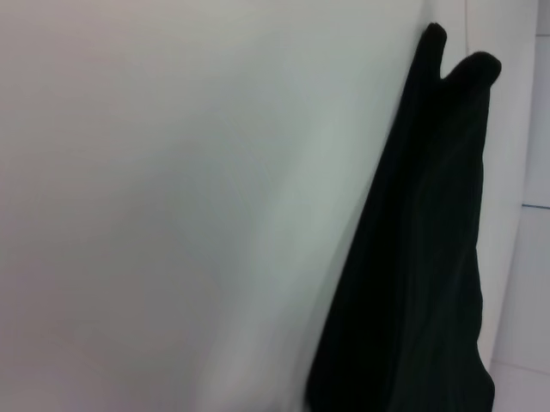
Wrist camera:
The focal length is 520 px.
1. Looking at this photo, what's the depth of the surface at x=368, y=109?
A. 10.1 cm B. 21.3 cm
B
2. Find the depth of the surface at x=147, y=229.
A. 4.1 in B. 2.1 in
A
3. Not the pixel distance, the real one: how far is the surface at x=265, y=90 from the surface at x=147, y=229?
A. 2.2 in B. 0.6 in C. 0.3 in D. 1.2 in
A
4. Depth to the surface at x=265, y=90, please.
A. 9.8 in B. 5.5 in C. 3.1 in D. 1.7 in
B
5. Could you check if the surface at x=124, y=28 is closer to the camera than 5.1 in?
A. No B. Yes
B
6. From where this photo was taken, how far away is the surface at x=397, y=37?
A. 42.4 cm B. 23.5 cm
B
